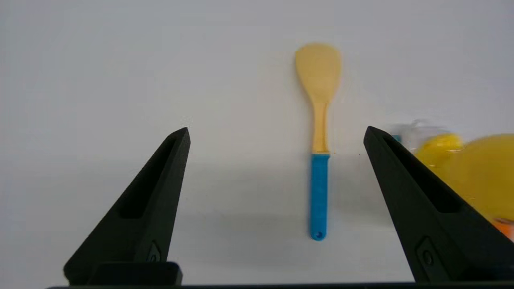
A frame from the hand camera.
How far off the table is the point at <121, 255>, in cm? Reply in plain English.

Its height is 17.1 centimetres.

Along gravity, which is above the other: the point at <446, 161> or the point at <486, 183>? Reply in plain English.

The point at <486, 183> is higher.

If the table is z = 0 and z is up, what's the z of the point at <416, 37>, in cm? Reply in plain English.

It's 0.0 centimetres up.

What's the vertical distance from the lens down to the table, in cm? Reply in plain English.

The camera is at 23.7 centimetres.

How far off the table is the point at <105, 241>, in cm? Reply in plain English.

Its height is 16.8 centimetres.

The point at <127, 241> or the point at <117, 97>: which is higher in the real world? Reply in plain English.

The point at <127, 241> is higher.

